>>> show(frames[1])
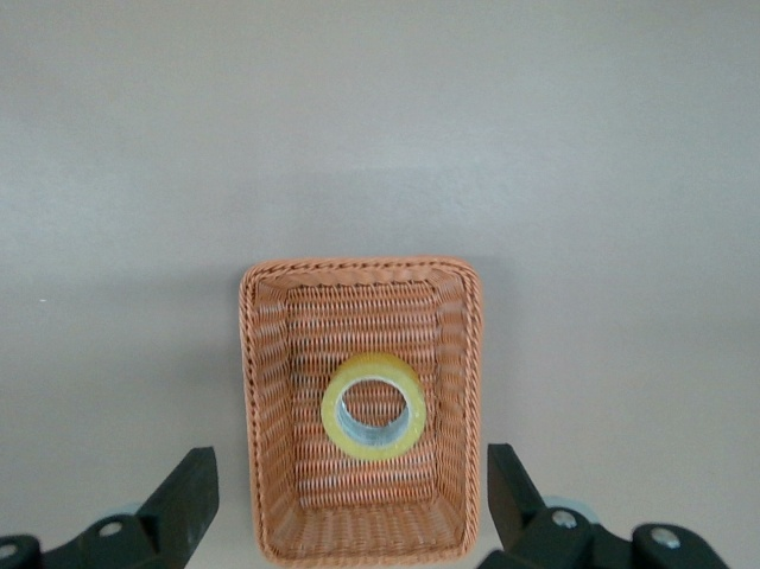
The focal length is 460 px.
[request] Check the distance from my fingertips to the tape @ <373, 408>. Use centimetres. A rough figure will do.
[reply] Approximately 38 cm
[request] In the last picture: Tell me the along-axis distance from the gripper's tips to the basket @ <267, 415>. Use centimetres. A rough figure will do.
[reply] Approximately 32 cm
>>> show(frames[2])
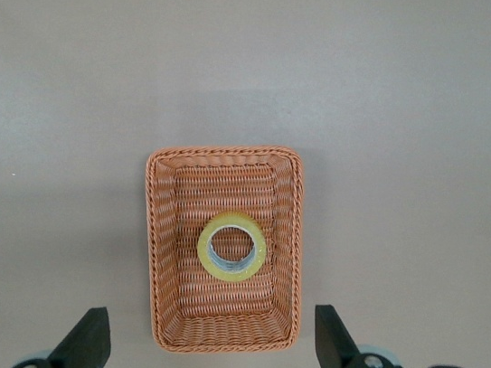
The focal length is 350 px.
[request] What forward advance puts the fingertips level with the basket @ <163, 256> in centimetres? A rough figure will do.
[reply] Approximately 41 cm
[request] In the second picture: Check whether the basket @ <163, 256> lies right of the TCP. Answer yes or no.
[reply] No
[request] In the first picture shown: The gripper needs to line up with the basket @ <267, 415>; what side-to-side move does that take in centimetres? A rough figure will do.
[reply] 11 cm left
